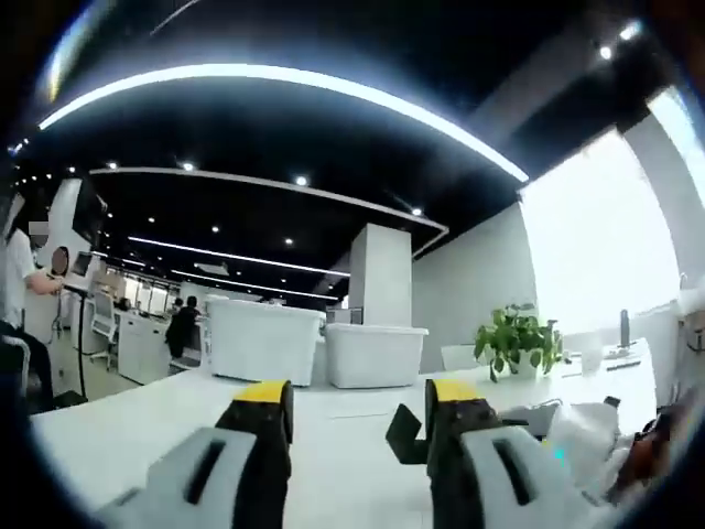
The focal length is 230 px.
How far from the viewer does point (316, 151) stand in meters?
2.472

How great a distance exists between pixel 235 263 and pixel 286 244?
1803 millimetres

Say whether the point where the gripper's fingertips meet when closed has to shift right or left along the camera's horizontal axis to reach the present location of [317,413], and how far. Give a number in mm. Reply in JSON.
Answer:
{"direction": "left", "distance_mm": 96}

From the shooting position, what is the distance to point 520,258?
2361 mm

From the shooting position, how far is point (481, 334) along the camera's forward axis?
0.876 m

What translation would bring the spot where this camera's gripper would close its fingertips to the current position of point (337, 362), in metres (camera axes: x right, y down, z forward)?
(-0.079, 0.287, 0.669)

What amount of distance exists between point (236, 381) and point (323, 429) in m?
0.434

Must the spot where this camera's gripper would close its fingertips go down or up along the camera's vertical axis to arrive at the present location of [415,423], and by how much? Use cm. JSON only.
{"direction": "down", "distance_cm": 8.7}

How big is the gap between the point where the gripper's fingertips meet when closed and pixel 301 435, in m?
0.331

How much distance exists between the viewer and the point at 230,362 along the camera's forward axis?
654 mm

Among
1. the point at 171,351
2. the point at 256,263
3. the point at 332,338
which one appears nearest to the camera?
the point at 332,338

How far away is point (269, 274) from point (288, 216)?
96.51 inches

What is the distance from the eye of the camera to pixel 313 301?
19.773ft

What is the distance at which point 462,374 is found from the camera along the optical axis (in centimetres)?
110.9

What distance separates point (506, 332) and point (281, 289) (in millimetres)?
5840

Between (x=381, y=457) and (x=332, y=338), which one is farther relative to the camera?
(x=332, y=338)

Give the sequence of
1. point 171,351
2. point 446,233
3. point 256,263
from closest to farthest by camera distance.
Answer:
point 171,351, point 446,233, point 256,263

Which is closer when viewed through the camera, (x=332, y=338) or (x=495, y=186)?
(x=332, y=338)

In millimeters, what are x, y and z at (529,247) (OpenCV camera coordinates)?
(2021, -254, 2237)

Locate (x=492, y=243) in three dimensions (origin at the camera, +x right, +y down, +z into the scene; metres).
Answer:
(1.858, -0.359, 2.867)

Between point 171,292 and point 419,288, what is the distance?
6520mm

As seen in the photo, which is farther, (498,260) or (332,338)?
(498,260)

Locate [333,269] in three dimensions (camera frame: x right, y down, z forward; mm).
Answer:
(-636, 18, 5498)

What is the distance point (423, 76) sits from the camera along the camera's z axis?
1433mm

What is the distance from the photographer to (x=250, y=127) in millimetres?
2054

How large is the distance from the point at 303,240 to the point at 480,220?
128.65 inches

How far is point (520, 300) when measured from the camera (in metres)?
2.271
